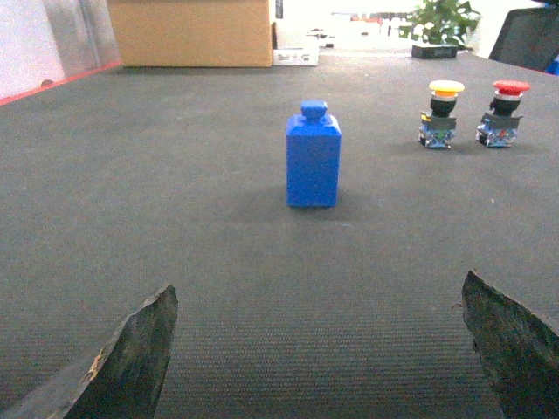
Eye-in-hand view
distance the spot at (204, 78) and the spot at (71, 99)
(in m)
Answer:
0.312 m
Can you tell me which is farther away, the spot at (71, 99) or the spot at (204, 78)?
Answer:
The spot at (204, 78)
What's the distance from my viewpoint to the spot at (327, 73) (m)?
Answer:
0.950 m
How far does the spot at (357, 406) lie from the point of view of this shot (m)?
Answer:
0.181 m
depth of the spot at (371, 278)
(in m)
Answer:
0.246 m
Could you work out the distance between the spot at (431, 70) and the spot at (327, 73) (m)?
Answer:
0.324 m
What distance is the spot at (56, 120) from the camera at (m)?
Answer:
0.580 m
